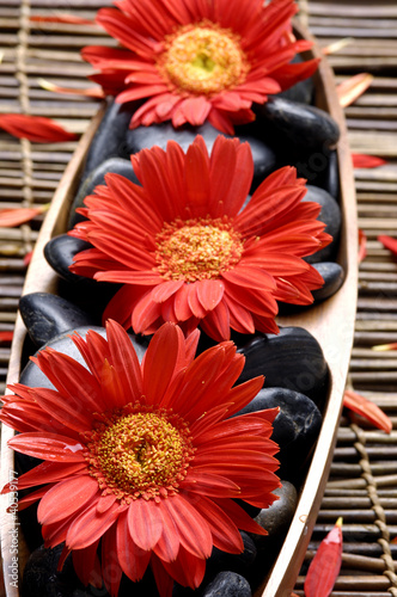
How much is the width of the single red petal @ column 166, row 358?
11 mm
How wide is the red gerbera flower @ column 201, row 241, so I know how far to open the claw?
(a) 152 mm (b) 88 mm (c) 265 mm
b
The yellow flower center @ column 140, row 454: how wide?
(a) 31 mm (b) 16 mm
a
